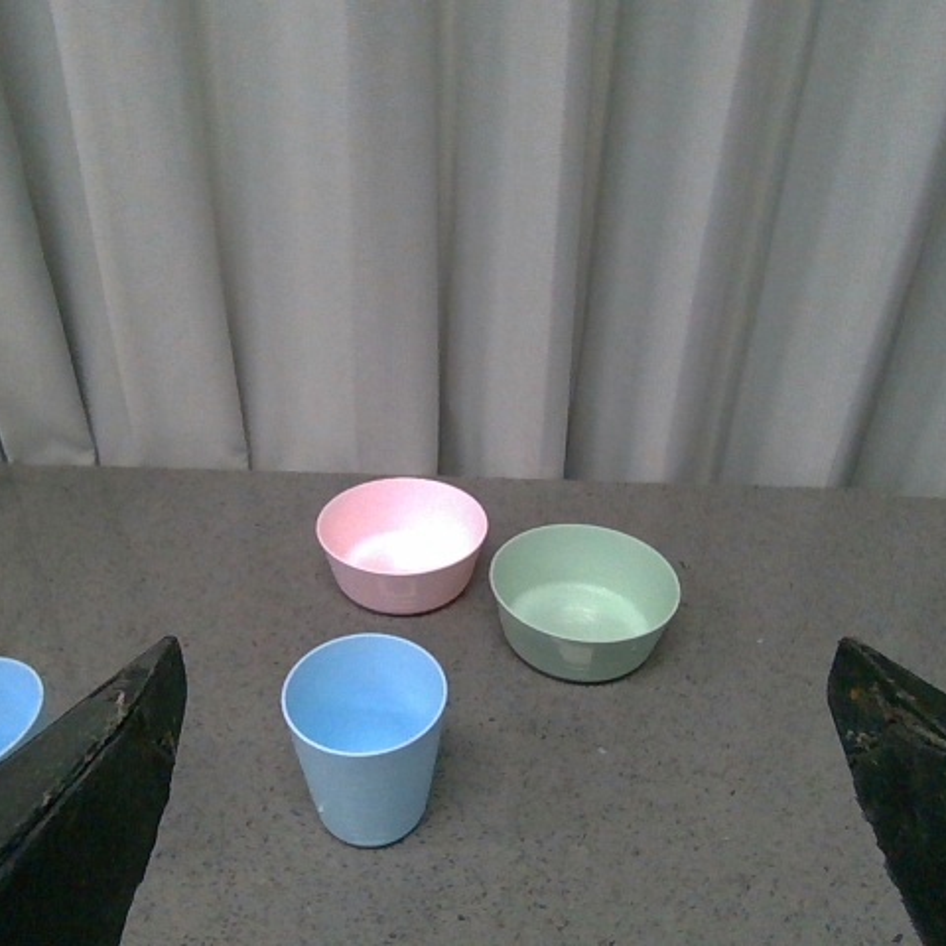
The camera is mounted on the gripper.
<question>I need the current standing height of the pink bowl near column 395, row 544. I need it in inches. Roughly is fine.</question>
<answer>2 in</answer>
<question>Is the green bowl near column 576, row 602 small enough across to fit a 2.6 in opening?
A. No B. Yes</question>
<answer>A. No</answer>
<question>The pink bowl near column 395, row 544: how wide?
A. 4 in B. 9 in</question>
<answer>A. 4 in</answer>
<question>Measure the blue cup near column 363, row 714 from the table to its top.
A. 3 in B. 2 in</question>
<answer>A. 3 in</answer>
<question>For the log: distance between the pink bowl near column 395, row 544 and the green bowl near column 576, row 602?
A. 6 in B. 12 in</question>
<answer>A. 6 in</answer>
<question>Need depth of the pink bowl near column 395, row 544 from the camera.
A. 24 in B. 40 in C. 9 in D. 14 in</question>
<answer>A. 24 in</answer>
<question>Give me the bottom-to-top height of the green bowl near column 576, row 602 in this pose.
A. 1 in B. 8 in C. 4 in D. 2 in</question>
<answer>D. 2 in</answer>
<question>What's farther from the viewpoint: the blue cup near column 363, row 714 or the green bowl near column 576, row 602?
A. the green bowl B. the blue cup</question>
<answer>A. the green bowl</answer>
